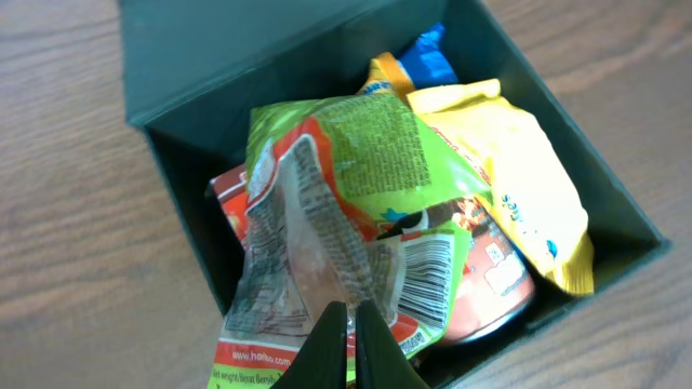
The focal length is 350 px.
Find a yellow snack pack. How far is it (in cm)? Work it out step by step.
Location: (489, 130)
Edges: (453, 85), (592, 274)
Size in the image = sqrt((592 - 453)^2 + (274 - 85)^2) = 235 px
Real size: about 11.6 cm
Distance from the camera = focal length * real size / size in the image = 350 * 11.6 / 235 = 17.3 cm
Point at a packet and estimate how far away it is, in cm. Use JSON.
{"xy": [342, 174], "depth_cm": 14.7}
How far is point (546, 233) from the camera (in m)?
0.166
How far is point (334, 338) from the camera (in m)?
0.071
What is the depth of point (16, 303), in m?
0.233
